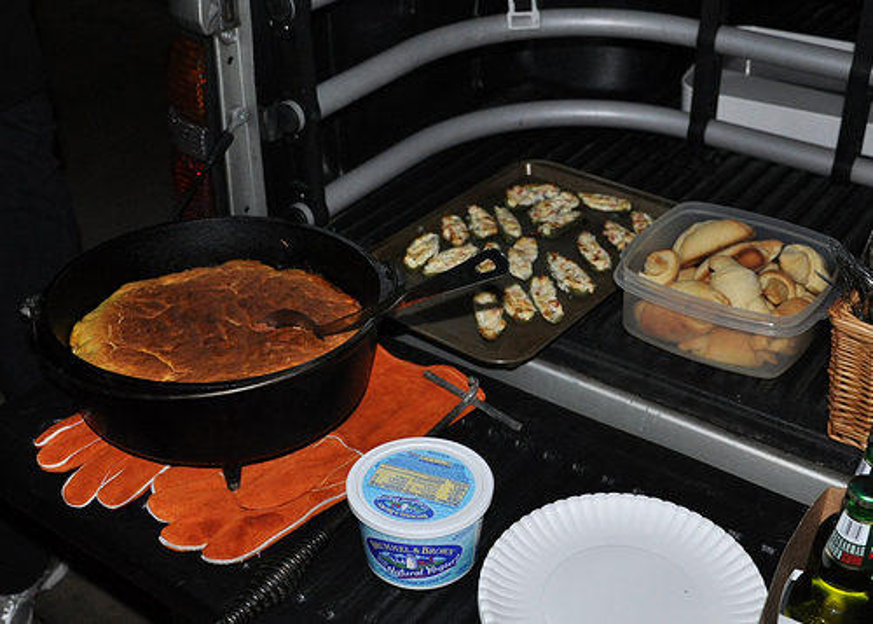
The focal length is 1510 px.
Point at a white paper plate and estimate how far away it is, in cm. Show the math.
Position in the image: (618, 567)
Endpoints: (482, 567), (758, 574)
Size in pixels = sqrt((758 - 482)**2 + (574 - 567)**2) = 276 px
Physical size ~ 22.4 cm
Distance from the camera = focal length * physical size / size in pixels = 1510 * 22.4 / 276 = 122.6 cm
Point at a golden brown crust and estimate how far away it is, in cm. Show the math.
Position in the image: (210, 324)
Endpoints: (70, 341), (357, 306)
Size in pixels = sqrt((357 - 70)**2 + (341 - 306)**2) = 289 px
Physical size ~ 25.7 cm
Distance from the camera = focal length * physical size / size in pixels = 1510 * 25.7 / 289 = 134.3 cm
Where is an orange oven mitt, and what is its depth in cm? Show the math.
Position in the image: (262, 483)
Endpoints: (70, 504), (482, 399)
Size in pixels = sqrt((482 - 70)**2 + (504 - 399)**2) = 425 px
Physical size ~ 37.5 cm
Distance from the camera = focal length * physical size / size in pixels = 1510 * 37.5 / 425 = 133.2 cm
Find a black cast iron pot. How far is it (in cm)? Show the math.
Position in the image: (226, 402)
Endpoints: (41, 353), (376, 336)
Size in pixels = sqrt((376 - 41)**2 + (353 - 336)**2) = 335 px
Physical size ~ 27.9 cm
Distance from the camera = focal length * physical size / size in pixels = 1510 * 27.9 / 335 = 125.8 cm
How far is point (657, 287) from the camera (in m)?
1.430
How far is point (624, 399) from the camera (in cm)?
140.4
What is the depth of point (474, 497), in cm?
123.3
